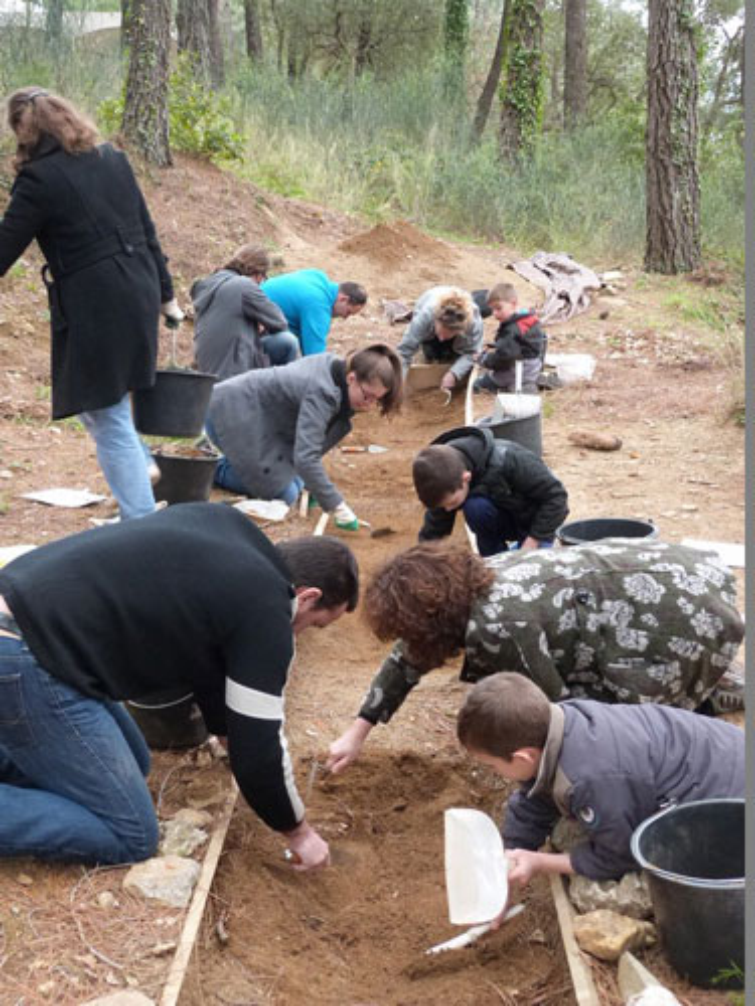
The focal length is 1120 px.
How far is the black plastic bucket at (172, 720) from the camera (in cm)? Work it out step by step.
Edge pixels: (127, 703), (207, 740)
Physical size ≈ 29.4 cm
Apparent size = √((207 - 127)² + (740 - 703)²) = 88 px
Depth = focal length × physical size / apparent size = 1120 × 29.4 / 88 = 374.2 cm
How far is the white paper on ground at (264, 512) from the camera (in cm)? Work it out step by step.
Edge pixels: (234, 507), (289, 508)
Physical size ≈ 30.3 cm
Apparent size = √((289 - 234)² + (508 - 507)²) = 55 px
Depth = focal length × physical size / apparent size = 1120 × 30.3 / 55 = 617.0 cm
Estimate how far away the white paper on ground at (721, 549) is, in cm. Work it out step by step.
Edge pixels: (682, 544), (745, 551)
Physical size ≈ 31.3 cm
Apparent size = √((745 - 682)² + (551 - 544)²) = 63 px
Depth = focal length × physical size / apparent size = 1120 × 31.3 / 63 = 556.4 cm
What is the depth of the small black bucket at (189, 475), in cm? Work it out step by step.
Edge pixels: (154, 460), (217, 460)
Physical size ≈ 33.5 cm
Apparent size = 217 - 154 = 63 px
Depth = focal length × physical size / apparent size = 1120 × 33.5 / 63 = 595.6 cm
